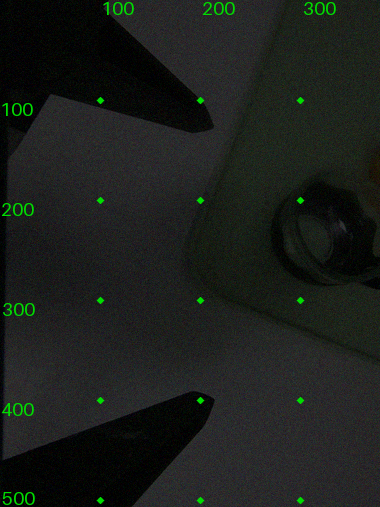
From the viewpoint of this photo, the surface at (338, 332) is 26.1cm away.
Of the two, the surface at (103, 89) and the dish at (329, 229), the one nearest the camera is the surface at (103, 89).
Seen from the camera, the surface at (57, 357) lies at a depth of 22.3cm.
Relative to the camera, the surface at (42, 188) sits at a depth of 24.1cm.
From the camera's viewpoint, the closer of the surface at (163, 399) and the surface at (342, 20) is the surface at (163, 399).
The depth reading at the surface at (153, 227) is 25.0cm.
